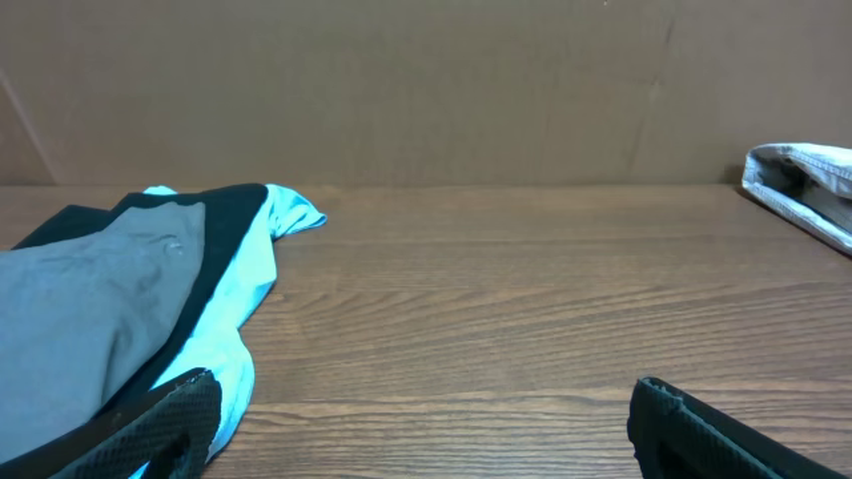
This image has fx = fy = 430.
1. Is the light blue garment @ column 214, row 350 within 20 inches of the gripper's fingertips by straight-line distance? (Y/N)
Y
2. Moving left or right — which one takes the gripper toward the grey cloth @ column 96, row 286?
left
3. Will the fingertips stop short of the grey cloth @ column 96, row 286 if the gripper is pushed forward 3 inches? (Y/N)
Y
